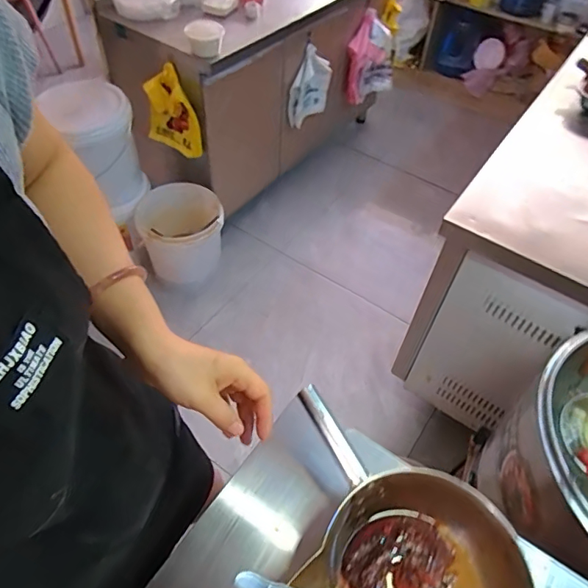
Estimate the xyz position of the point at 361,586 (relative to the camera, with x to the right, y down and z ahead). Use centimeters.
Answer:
(7.6, 32.7, 54.2)

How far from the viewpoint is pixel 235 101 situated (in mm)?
1928

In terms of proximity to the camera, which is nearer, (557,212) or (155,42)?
(557,212)

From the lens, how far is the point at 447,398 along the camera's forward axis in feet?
4.491

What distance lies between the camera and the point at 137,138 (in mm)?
1771

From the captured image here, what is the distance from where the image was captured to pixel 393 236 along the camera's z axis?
2226 millimetres

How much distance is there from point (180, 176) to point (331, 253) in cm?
71.1

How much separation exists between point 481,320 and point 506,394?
240 millimetres

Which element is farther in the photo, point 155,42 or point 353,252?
point 353,252

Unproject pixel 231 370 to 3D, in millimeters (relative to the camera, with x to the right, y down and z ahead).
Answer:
(-59, 71, 452)

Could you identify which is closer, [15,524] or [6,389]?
[6,389]

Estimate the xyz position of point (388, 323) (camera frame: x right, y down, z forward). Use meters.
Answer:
(0.357, 0.110, 1.825)

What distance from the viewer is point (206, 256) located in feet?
6.279

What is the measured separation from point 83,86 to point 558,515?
1677 mm

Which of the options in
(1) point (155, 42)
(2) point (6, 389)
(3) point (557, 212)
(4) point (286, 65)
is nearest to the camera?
(2) point (6, 389)

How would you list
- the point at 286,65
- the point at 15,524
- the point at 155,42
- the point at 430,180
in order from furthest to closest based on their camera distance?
the point at 430,180 > the point at 286,65 > the point at 155,42 > the point at 15,524

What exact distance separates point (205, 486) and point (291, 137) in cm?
164.3

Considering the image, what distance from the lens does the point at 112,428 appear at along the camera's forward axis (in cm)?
44.6

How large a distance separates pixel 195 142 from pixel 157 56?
28.6cm

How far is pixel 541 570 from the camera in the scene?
569 millimetres

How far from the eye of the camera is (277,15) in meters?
1.701

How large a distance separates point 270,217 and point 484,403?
125.7cm

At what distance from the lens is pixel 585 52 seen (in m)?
1.356
